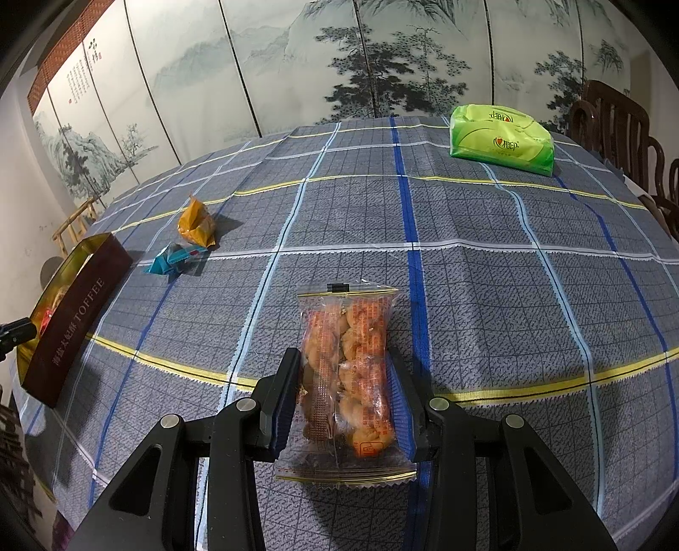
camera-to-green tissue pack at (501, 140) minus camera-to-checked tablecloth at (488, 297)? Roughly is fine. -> about 79 millimeters
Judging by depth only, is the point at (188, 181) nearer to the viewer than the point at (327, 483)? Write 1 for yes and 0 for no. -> 0
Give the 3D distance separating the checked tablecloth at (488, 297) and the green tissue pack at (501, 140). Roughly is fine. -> about 210 millimeters
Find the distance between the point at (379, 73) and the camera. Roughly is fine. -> about 695 millimeters
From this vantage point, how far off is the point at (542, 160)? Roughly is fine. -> about 208 millimeters
